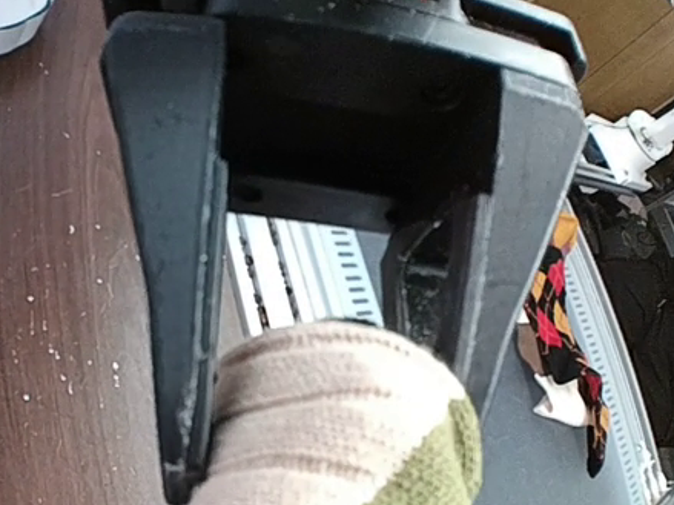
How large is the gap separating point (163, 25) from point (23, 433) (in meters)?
0.295

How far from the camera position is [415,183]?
0.125 metres

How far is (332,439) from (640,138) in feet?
3.322

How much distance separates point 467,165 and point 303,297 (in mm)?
335

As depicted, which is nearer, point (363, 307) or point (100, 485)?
point (100, 485)

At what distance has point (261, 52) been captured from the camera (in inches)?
3.35

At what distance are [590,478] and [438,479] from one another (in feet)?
1.924

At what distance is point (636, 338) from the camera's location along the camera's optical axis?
898mm

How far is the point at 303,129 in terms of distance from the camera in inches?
4.44

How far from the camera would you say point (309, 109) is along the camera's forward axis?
106mm

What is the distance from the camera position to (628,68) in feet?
7.355

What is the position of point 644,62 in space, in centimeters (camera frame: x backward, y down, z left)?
(-218.6, -97.6, -153.8)

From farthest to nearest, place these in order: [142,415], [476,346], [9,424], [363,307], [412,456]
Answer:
[363,307]
[142,415]
[9,424]
[476,346]
[412,456]

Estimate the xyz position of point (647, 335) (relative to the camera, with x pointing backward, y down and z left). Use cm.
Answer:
(-88.8, 14.6, -61.3)

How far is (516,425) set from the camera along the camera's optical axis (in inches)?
19.15

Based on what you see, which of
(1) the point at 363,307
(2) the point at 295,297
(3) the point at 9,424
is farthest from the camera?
(1) the point at 363,307

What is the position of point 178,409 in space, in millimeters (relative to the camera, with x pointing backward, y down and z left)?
(-70, 23, 23)

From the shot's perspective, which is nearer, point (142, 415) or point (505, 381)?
point (142, 415)

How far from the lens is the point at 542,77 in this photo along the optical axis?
0.091 metres

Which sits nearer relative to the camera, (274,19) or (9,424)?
(274,19)

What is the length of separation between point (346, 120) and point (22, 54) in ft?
1.406

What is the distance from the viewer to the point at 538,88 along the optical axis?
8.9 centimetres

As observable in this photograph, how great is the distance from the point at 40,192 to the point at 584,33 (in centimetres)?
275.4
